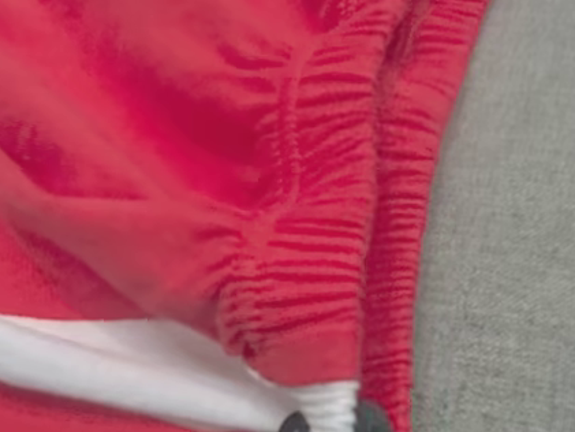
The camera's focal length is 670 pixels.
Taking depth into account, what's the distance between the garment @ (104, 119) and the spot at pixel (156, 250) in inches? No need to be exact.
2 inches
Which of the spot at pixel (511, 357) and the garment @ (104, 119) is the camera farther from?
the garment @ (104, 119)
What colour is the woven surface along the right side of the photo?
Grey
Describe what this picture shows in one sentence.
A close-up of a red piece of clothing with a gathered elastic edge and a white stripe, lying on a grey woven surface, with small dark rounded tips at the bottom edge.
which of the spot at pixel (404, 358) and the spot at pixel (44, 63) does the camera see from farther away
the spot at pixel (44, 63)
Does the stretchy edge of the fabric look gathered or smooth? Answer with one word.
Gathered
